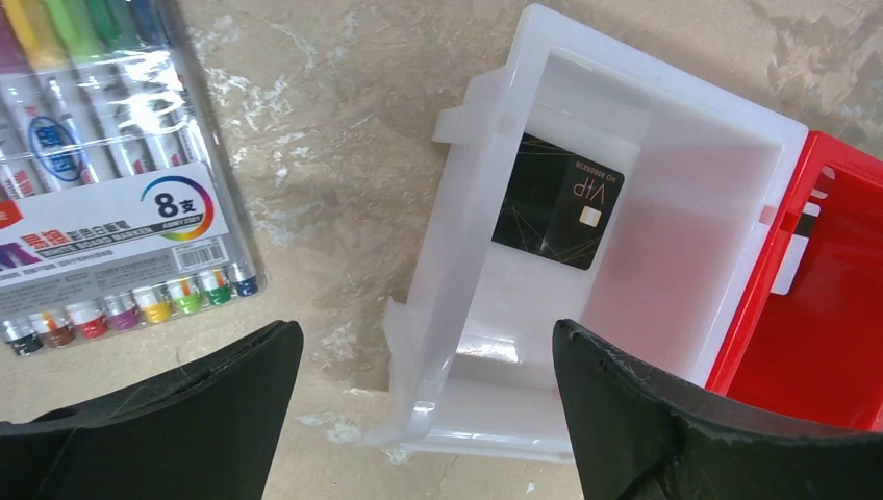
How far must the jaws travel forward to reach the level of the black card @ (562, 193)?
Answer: 3.6 inches more.
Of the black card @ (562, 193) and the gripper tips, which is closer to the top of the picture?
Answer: The black card @ (562, 193) is closer to the top edge than the gripper tips.
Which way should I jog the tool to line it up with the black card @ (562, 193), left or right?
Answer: Hmm, right.
